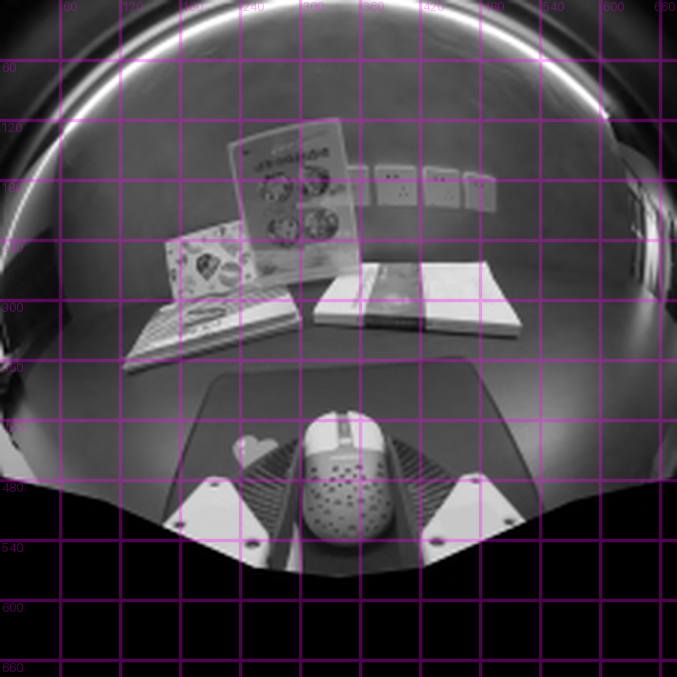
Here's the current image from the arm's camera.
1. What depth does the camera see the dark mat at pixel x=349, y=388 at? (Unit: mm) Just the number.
266
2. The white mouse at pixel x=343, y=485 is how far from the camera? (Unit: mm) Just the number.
124
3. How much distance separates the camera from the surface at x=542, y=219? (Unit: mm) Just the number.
489
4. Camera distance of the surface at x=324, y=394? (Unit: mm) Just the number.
260
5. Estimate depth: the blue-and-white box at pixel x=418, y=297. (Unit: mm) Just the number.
385
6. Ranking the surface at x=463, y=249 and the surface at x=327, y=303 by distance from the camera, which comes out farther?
surface at x=463, y=249
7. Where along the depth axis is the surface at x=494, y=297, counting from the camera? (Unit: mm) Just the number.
370
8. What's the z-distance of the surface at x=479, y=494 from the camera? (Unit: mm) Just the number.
78
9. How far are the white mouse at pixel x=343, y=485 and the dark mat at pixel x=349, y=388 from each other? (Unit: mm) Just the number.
144
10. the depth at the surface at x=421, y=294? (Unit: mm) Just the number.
393
